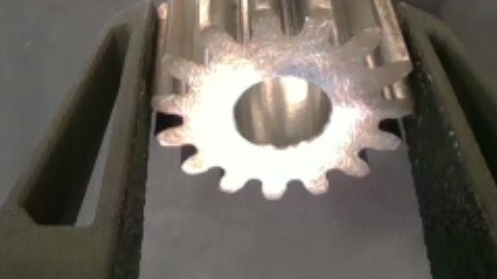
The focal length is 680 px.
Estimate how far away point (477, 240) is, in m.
0.082
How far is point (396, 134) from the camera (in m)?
0.115
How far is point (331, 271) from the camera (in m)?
0.240
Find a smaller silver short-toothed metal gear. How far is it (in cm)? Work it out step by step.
Pixel: (283, 59)
Edges: (159, 61), (408, 61)
Size in pixels = 408 − 159 = 249 px
True size ≈ 3.8 cm
Distance from the camera = focal length × true size ÷ size in pixels = 680 × 3.8 ÷ 249 = 10.4 cm
